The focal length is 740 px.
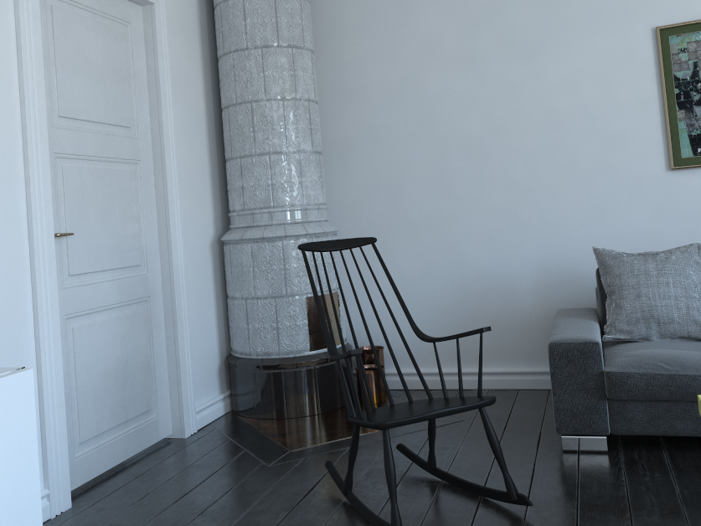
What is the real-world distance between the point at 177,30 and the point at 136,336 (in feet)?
5.77

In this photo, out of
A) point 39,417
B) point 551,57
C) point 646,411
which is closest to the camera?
point 39,417

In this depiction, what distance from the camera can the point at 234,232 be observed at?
4.34m

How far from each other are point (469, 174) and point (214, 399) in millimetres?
2021

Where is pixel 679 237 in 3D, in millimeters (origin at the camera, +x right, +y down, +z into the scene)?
(1838, -148, 4195)

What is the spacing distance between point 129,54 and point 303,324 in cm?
177

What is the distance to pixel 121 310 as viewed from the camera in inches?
143

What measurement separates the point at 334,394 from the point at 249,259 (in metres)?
0.92

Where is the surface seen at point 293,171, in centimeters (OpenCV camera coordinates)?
(-33, -54, 427)

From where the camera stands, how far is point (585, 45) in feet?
13.9

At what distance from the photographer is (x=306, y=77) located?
434cm

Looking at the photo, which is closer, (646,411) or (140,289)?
(646,411)

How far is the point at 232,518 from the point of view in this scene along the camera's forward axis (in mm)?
2900

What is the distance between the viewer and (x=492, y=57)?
4.41m

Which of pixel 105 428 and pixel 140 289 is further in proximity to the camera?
pixel 140 289

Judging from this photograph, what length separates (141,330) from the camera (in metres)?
3.79

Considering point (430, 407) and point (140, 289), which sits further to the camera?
point (140, 289)

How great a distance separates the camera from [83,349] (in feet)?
11.0

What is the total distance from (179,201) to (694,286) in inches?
105

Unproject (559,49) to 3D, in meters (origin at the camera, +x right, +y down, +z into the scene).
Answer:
(1.24, -1.26, 4.28)

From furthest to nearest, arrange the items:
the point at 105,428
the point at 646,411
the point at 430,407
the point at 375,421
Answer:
the point at 105,428 → the point at 646,411 → the point at 430,407 → the point at 375,421

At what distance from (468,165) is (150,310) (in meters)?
2.06

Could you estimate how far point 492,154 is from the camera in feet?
14.6
